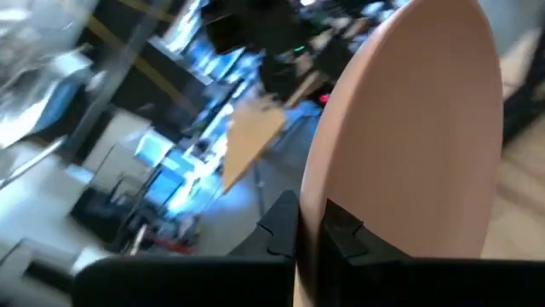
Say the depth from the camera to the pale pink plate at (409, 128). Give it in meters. 0.15
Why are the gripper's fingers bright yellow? They aren't yellow; they're black.
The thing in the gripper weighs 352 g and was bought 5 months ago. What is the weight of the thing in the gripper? It weighs 352 g.
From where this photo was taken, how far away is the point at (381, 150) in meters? 0.14
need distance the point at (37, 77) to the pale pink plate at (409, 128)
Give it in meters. 4.57
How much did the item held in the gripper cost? Can't tell from the photo.
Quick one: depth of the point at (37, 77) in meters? 3.41
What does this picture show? A black gripper holds a pale pink, plate-like object on its edge, with a blurry, tilted, cluttered room behind it.
